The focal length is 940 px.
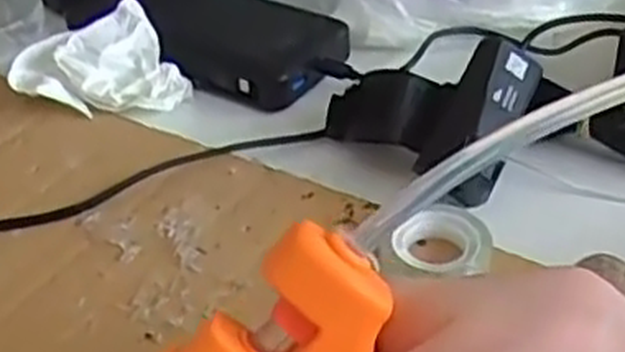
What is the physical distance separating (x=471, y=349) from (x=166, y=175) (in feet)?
0.774

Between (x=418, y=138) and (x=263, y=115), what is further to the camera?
(x=263, y=115)

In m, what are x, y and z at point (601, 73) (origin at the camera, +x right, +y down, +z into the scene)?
(0.150, -0.054, 0.481)

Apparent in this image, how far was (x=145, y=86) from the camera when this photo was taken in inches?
19.53

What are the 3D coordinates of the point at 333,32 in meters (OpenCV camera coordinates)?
(0.012, -0.082, 0.538)

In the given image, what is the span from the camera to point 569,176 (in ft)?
1.399

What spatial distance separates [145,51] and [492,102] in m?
0.202

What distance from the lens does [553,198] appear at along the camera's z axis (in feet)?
1.435

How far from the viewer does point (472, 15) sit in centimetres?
53.3

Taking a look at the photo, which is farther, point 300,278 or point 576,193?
point 576,193

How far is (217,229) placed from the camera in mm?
415

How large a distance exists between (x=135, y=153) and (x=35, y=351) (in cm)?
13.3

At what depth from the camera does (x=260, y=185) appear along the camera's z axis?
1.444 feet

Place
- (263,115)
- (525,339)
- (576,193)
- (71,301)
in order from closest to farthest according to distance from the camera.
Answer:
(525,339) → (71,301) → (576,193) → (263,115)

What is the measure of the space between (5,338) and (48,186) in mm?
100

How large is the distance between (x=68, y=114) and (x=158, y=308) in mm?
156

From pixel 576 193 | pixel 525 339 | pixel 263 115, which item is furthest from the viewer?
pixel 263 115

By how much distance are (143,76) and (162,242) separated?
0.121 meters

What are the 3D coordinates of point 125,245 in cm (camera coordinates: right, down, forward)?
(-8.0, 3.0, 41.3)

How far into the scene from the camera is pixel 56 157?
47.3 centimetres

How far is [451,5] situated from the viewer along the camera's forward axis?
20.78 inches

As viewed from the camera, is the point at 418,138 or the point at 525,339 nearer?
the point at 525,339

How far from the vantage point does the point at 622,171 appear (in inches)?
16.96
